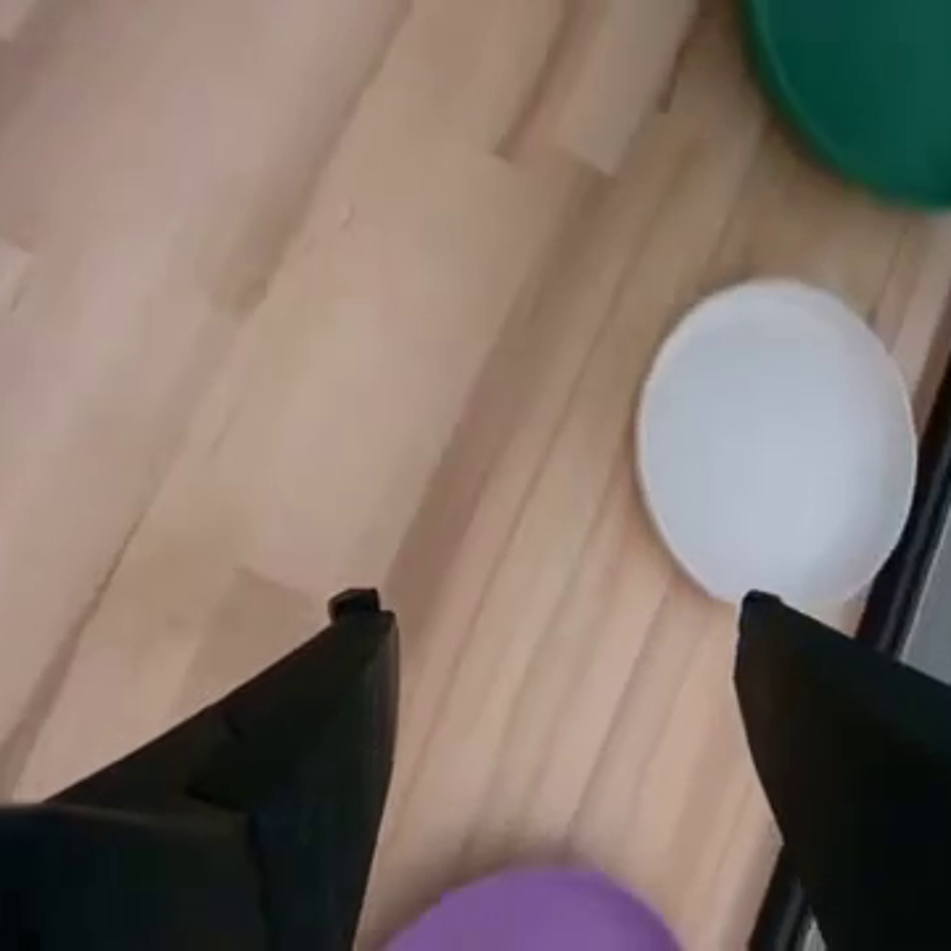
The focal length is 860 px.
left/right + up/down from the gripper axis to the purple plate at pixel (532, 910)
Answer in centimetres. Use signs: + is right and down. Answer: (0.7, 29.9)
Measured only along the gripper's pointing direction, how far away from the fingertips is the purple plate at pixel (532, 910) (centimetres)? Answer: 23.2
